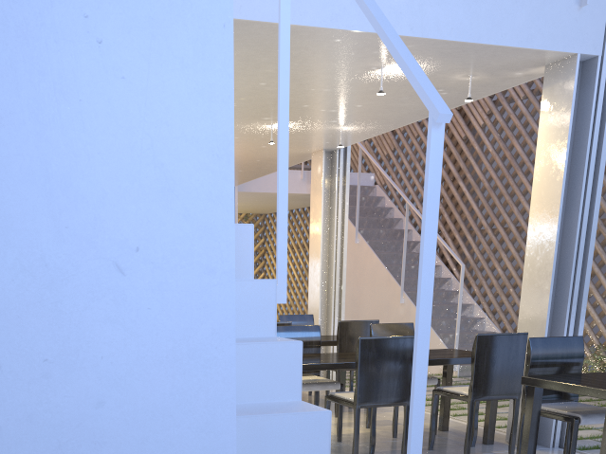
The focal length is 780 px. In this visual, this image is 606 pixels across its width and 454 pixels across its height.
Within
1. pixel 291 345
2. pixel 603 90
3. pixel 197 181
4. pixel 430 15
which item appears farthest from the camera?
pixel 603 90

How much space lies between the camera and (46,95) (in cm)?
37

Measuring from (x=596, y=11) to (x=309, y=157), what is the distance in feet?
7.11

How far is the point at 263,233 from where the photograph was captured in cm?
869

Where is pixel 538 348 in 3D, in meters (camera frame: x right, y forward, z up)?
(0.69, 2.38, -0.34)

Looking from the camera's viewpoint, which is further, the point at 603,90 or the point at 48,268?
the point at 603,90

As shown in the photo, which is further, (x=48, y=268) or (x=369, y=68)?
(x=369, y=68)

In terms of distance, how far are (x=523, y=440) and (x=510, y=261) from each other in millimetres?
3496

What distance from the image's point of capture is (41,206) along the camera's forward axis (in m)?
0.37

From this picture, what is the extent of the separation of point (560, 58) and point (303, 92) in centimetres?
88

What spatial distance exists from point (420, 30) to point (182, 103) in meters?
2.32

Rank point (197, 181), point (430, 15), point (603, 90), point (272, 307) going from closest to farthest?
point (197, 181)
point (272, 307)
point (430, 15)
point (603, 90)

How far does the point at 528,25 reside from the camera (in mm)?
2782

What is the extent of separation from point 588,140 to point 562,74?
0.22 meters

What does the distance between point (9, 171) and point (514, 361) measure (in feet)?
7.99

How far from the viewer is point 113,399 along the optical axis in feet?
1.22

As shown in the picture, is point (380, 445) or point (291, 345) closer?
point (291, 345)

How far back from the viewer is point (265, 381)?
3.98ft

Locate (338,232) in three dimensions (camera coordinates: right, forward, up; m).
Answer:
(0.19, 4.57, -0.04)

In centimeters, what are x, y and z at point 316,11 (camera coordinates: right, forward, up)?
(3, 251, 53)

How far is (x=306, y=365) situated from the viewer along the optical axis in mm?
2568

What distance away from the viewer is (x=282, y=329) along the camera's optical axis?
10.0 feet

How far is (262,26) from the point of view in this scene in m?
2.49
